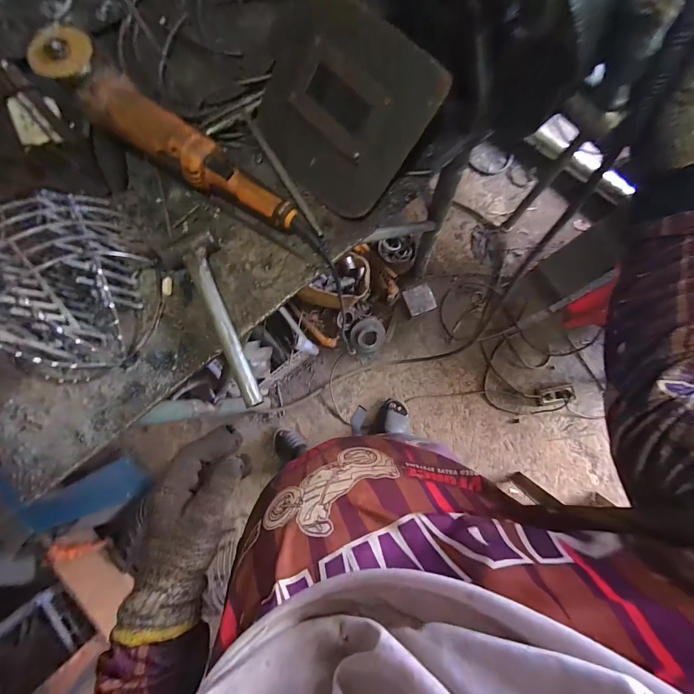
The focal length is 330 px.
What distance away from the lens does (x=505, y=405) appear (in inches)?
49.13

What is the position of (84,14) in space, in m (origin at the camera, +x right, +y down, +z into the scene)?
(-0.387, -0.491, 0.485)

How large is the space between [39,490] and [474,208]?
1.51m

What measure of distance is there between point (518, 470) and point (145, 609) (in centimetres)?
125.1

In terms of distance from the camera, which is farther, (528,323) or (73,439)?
(528,323)

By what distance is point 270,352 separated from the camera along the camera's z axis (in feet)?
3.85

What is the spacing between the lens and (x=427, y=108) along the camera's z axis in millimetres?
358

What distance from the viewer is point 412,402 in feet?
4.18

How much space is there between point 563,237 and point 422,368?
75.4 centimetres

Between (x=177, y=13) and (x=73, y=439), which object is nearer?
(x=73, y=439)

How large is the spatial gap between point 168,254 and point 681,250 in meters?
0.55

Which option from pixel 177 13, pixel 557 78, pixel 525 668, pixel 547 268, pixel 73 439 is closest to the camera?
pixel 525 668

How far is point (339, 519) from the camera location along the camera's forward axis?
10.39 inches

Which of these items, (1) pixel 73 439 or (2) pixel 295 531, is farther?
(1) pixel 73 439

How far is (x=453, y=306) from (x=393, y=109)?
3.291ft

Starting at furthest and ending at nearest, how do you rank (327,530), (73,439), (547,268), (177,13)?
1. (547,268)
2. (177,13)
3. (73,439)
4. (327,530)

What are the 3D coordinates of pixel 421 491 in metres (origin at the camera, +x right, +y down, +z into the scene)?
(0.068, 0.132, 0.301)

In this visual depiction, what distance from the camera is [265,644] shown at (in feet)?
0.62

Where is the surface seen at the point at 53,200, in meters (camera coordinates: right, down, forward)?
(-0.342, -0.171, 0.384)

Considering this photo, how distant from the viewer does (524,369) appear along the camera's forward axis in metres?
1.24

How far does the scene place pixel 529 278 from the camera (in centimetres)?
124.5

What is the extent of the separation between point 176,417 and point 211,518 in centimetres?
44.8

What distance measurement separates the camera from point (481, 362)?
4.142 ft
